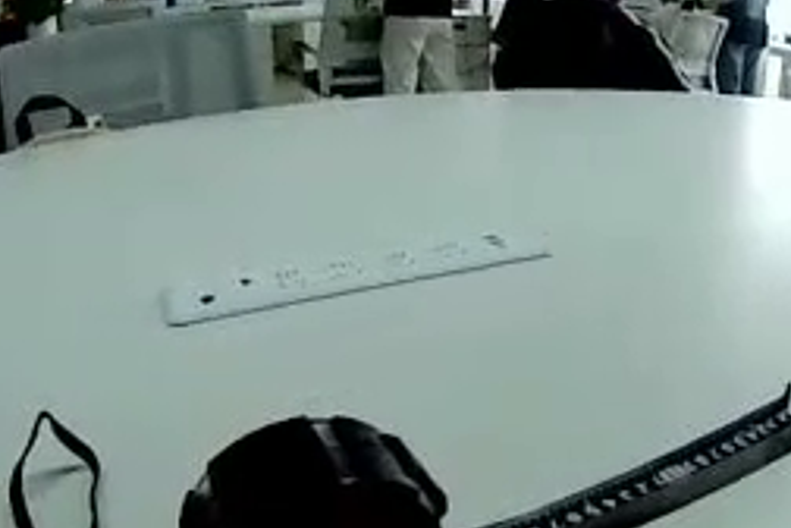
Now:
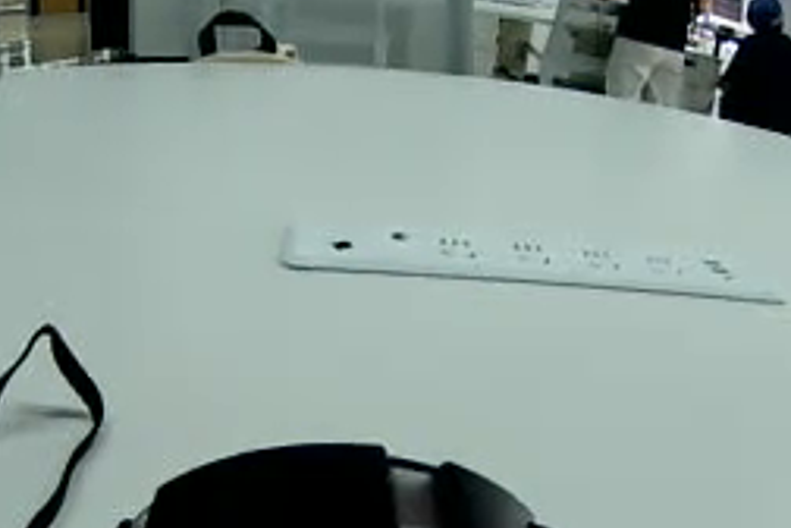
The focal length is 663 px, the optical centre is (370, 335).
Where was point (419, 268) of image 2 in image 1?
[269, 303]
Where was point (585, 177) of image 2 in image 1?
[379, 187]
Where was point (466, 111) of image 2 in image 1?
[269, 146]
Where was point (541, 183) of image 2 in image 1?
[344, 203]
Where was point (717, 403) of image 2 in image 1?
[508, 345]
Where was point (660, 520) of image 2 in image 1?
[482, 430]
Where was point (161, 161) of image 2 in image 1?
[36, 257]
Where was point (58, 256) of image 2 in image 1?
out of view
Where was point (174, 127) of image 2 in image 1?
[30, 221]
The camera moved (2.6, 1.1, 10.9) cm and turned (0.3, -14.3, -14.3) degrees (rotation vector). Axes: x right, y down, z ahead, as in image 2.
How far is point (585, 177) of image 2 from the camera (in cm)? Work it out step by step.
In image 1: (379, 187)
Lens distortion: too large to triangulate
Depth ≈ 50.0 cm
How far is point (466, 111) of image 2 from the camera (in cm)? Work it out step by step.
In image 1: (269, 146)
Lens distortion: too large to triangulate
Depth ≈ 66.0 cm
